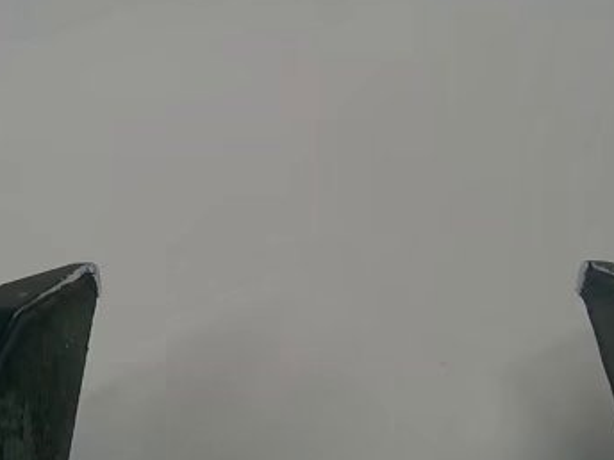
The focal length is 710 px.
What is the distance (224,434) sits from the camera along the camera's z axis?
0.378 feet

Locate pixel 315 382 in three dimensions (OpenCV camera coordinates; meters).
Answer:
(0.001, 0.026, 0.124)

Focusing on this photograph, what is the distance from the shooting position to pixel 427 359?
0.126 meters

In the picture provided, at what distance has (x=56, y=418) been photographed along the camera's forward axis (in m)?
0.081

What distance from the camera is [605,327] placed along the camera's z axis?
94mm

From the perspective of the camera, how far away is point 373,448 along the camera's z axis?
0.379ft

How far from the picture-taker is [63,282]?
0.087 m

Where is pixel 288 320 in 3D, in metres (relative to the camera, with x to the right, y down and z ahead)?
(-0.004, 0.017, 0.134)

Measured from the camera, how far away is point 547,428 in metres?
0.112

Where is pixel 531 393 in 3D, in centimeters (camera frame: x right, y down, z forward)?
(3.6, 2.6, 11.7)

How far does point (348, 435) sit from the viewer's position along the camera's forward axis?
4.62 inches

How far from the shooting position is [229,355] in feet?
0.415
